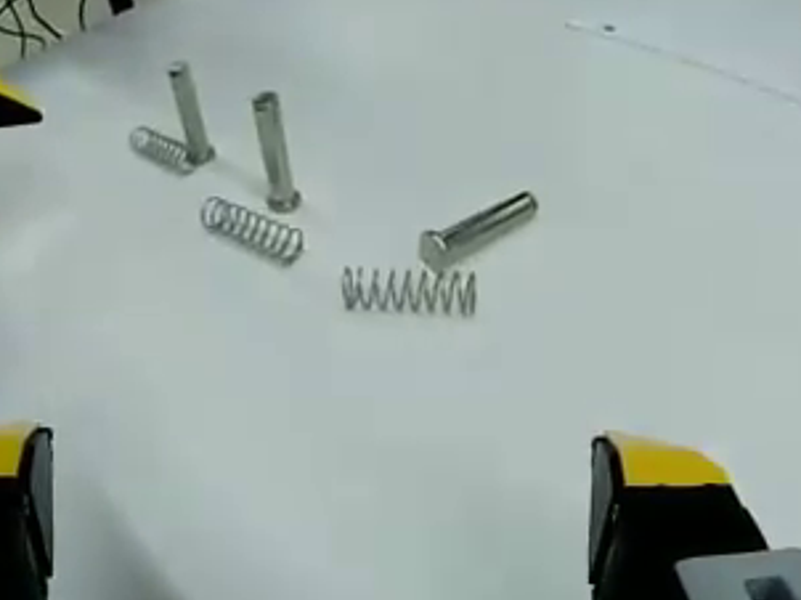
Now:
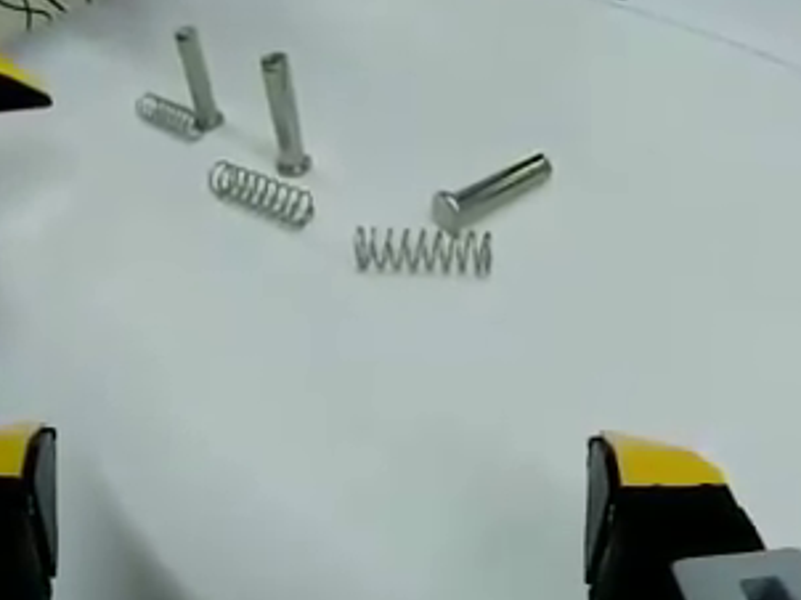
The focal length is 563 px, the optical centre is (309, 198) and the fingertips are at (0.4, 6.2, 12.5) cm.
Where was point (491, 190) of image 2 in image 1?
[478, 228]
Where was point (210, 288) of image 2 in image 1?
[202, 321]
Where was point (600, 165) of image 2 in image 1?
[589, 197]
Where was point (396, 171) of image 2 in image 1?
[386, 204]
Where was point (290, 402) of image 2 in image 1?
[279, 435]
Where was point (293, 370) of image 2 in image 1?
[281, 404]
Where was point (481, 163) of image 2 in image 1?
[468, 201]
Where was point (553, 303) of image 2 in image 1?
[537, 340]
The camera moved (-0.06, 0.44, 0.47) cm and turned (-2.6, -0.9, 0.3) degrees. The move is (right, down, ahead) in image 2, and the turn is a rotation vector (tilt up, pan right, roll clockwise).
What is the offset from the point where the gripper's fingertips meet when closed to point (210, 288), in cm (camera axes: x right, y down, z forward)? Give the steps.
In image 1: (202, 321)
Lens distortion: small
Without the rotation = (202, 321) rotated by (2.6, 0.9, -0.3) degrees = (213, 295)
Disparity in y = 295 - 288 = 7 px, too small to triangulate
Depth ≈ 21.7 cm
Right of the camera = (x - centre x) · depth / focal length = (210 - 309) · 21.7 / 563 = -3.8 cm
Down from the camera = (y - centre y) · depth / focal length = (288 - 198) · 21.7 / 563 = 3.5 cm
Offset = (right, down, depth) - fingertips = (-3.8, 3.5, 21.7) - (0.4, 6.2, 12.5) = (-4.2, -2.7, 9.2) cm
Would the fingertips close on that exact spot? no
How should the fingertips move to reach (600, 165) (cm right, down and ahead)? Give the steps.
In image 1: (589, 197)
Lens distortion: too large to triangulate
Depth ≈ 24.0 cm
Right of the camera ≈ 13.7 cm
Down from the camera ≈ -1.5 cm
Offset = (right, down, depth) - fingertips = (13.7, -1.5, 24.0) - (0.4, 6.2, 12.5) = (13.3, -7.7, 11.5) cm
Would the fingertips close on that exact spot? no
